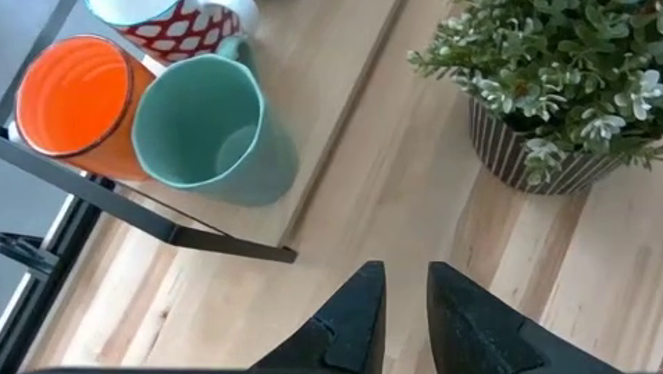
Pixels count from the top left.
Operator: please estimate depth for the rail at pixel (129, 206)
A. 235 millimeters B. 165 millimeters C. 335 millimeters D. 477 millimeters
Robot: A. 235 millimeters
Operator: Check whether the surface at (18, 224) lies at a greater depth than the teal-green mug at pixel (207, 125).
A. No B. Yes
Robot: B. Yes
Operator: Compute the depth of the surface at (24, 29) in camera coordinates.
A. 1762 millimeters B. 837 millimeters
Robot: A. 1762 millimeters
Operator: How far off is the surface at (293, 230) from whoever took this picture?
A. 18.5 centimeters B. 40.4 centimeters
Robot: B. 40.4 centimeters
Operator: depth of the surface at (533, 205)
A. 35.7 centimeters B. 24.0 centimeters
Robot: A. 35.7 centimeters
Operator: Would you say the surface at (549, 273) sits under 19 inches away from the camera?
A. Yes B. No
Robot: A. Yes
